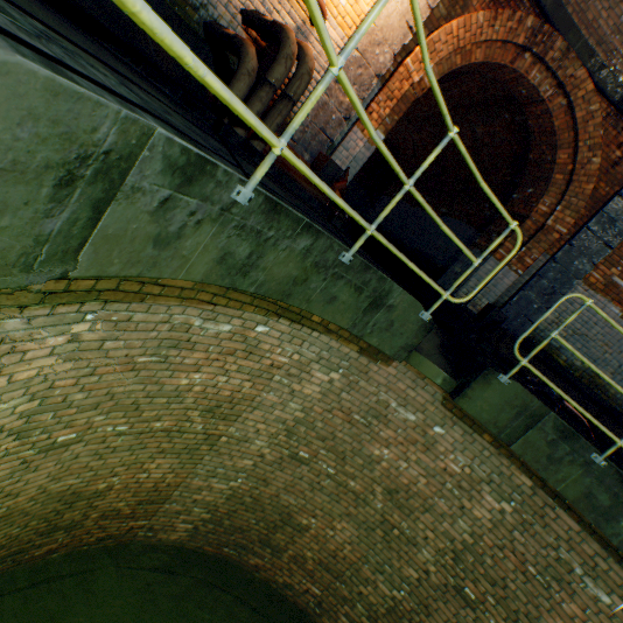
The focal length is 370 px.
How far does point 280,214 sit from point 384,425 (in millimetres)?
3792

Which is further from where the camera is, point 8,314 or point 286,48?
point 286,48

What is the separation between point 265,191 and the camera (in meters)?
2.14

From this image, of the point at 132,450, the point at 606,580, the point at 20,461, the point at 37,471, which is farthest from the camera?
the point at 606,580

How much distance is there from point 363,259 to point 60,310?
235cm

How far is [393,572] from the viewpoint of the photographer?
5.73 metres

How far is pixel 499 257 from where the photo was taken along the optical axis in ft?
25.1

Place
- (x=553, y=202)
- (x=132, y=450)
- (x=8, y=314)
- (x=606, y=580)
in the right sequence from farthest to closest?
(x=553, y=202) > (x=606, y=580) > (x=132, y=450) > (x=8, y=314)

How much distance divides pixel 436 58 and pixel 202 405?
631 centimetres

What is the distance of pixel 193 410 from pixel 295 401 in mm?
1294

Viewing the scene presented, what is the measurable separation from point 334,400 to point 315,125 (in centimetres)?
419

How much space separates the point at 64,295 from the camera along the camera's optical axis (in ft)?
6.64

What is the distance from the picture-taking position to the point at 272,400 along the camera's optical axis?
15.2ft

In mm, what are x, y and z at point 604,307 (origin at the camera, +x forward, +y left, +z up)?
(7375, -5725, 83)

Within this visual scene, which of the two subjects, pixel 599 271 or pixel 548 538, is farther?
pixel 599 271

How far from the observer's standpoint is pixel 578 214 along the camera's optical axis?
714 cm

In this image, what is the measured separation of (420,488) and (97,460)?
4.26 m

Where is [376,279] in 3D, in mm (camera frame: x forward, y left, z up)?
(3664, -634, 315)

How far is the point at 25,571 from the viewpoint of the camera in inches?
171

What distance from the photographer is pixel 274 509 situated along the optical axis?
5685 millimetres

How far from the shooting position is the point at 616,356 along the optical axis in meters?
7.32

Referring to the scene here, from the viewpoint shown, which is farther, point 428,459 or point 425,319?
point 428,459

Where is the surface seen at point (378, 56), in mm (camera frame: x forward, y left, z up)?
(5597, -1009, 3837)
